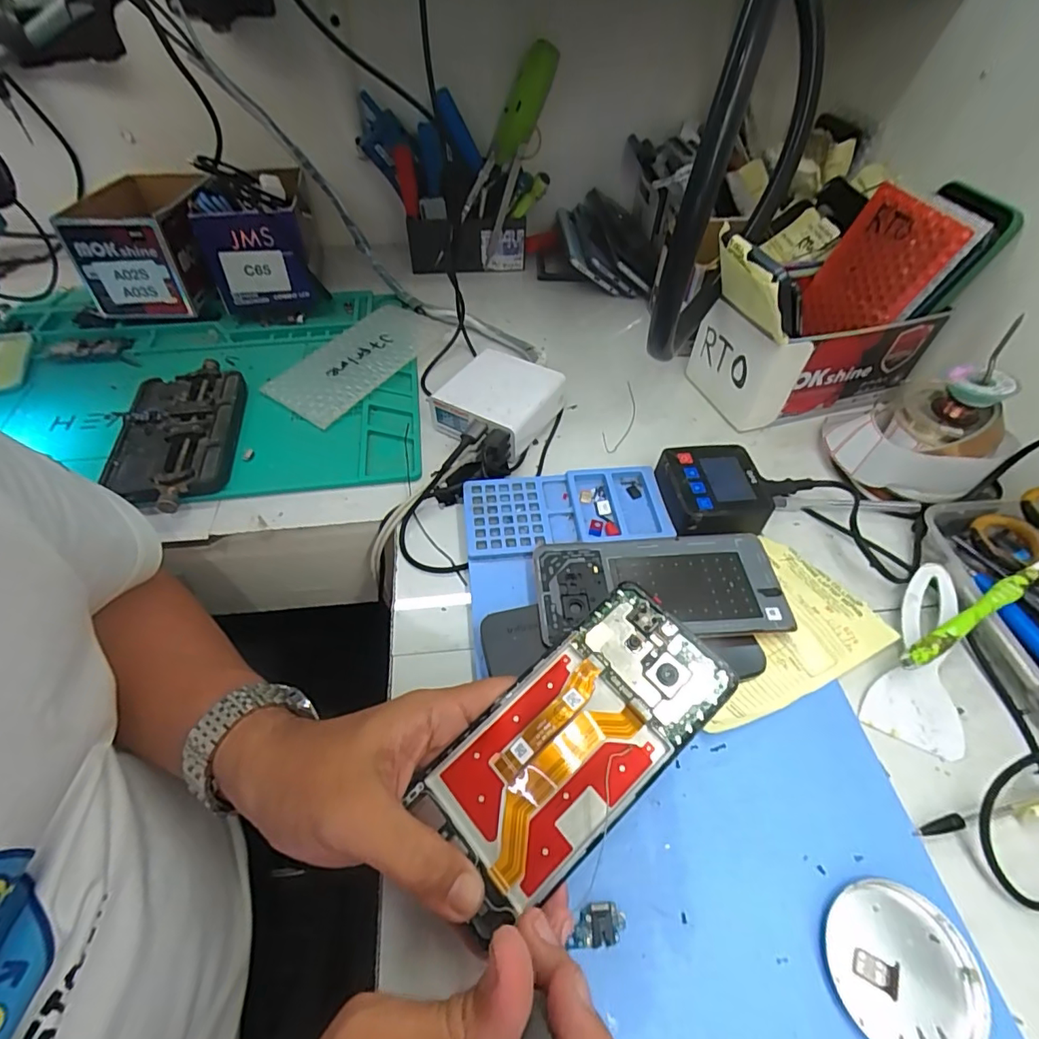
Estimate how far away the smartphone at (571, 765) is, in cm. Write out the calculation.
Edge pixels: (727, 666), (468, 926)
Real size across the view: about 17.5 cm
Apparent size = sqrt((727 - 468)^2 + (926 - 666)^2) = 367 px
Focal length: about 520 px
Depth = focal length * real size / apparent size = 520 * 17.5 / 367 = 24.8 cm
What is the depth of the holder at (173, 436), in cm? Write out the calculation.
Edge pixels: (209, 359), (151, 507)
Real size across the view: about 13.5 cm
Apparent size = sqrt((209 - 151)^2 + (507 - 359)^2) = 159 px
Depth = focal length * real size / apparent size = 520 * 13.5 / 159 = 44.2 cm
